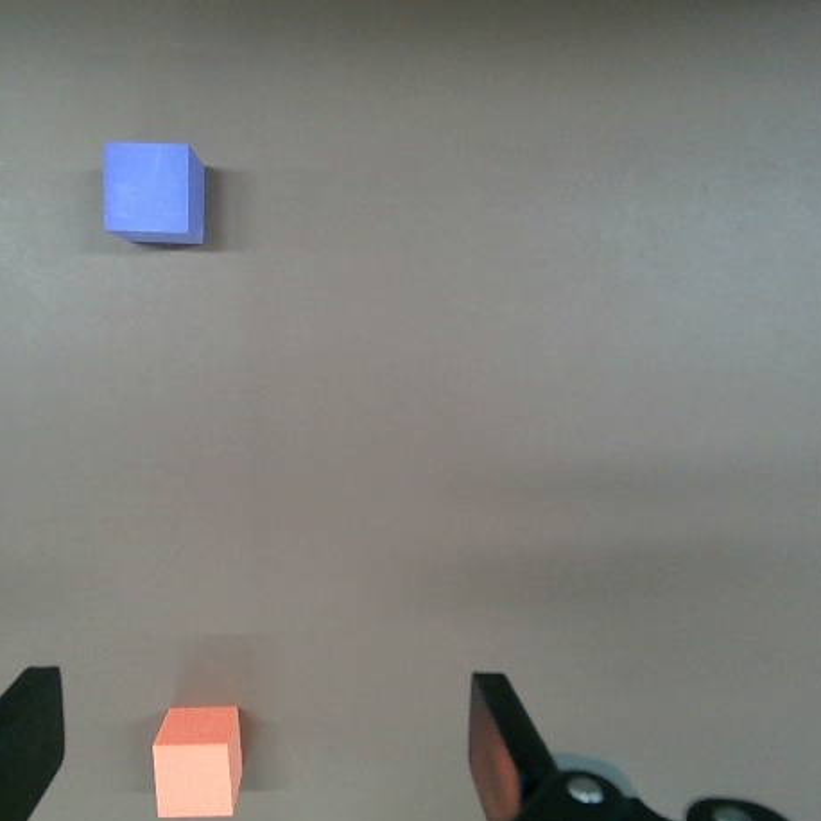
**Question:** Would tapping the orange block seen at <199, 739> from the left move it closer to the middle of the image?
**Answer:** yes

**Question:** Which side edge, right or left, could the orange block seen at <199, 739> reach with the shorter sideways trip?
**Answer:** left

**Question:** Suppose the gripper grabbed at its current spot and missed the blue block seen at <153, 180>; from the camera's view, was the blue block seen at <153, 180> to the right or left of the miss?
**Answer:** left

